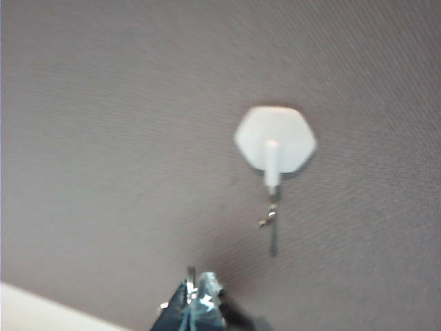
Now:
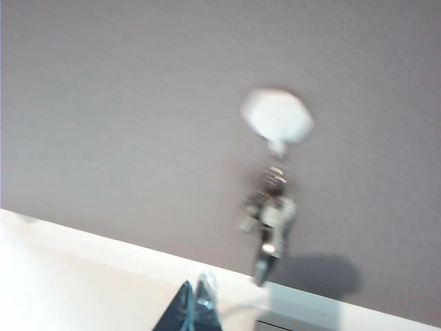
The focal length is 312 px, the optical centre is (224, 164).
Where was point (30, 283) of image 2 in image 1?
out of view
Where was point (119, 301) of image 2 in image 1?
out of view
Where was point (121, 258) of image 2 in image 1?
out of view
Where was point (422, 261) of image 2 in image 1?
out of view
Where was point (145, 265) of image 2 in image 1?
out of view
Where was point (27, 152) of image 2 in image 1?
out of view
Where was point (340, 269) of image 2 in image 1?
out of view
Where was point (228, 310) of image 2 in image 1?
out of view
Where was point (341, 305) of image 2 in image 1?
out of view
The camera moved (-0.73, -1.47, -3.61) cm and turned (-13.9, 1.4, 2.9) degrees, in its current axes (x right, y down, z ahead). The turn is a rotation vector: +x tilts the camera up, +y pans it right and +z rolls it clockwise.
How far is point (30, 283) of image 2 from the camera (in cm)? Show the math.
In image 1: out of view, so can't triangulate
Depth by eye ≈ 36.9 cm
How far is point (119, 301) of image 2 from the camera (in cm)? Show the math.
In image 1: out of view, so can't triangulate
Depth by eye ≈ 35.5 cm
